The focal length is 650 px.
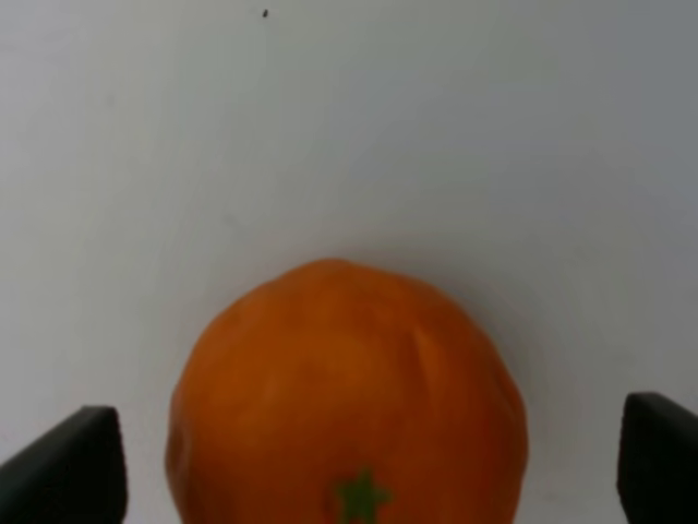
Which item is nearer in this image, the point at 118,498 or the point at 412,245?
the point at 118,498

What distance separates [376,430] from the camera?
0.376 ft

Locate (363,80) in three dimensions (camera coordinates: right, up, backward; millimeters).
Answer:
(4, 46, -162)

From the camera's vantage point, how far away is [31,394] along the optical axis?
170 millimetres

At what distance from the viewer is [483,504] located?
0.120 m

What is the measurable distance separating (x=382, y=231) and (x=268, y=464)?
7.3 centimetres

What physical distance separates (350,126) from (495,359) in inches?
2.64

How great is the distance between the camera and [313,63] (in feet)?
0.528

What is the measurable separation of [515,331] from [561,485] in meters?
0.045

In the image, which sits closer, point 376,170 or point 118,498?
point 118,498

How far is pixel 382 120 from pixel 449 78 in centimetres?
2.0

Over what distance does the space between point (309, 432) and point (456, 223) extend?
7.6 cm

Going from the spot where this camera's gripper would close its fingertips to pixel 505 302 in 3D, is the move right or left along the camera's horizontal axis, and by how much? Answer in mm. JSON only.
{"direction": "right", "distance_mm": 37}

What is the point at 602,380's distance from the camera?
0.176 meters

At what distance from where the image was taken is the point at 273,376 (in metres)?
0.117

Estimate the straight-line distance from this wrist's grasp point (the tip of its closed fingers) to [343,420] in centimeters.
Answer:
0.9

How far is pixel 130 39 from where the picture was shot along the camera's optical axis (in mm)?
158

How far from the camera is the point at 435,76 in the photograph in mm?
163

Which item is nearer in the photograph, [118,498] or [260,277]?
[118,498]

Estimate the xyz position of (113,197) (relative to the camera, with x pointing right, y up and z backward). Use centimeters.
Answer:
(-5.8, 1.7, -16.4)

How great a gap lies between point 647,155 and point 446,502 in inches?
4.13

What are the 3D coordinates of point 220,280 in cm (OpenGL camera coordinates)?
(-3.2, -0.3, -16.8)

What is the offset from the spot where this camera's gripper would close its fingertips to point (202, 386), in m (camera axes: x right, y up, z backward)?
(-0.032, 0.008, -0.003)

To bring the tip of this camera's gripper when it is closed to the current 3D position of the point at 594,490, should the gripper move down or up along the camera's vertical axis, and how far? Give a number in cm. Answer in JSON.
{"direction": "down", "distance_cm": 3.0}

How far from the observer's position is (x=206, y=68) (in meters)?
0.160
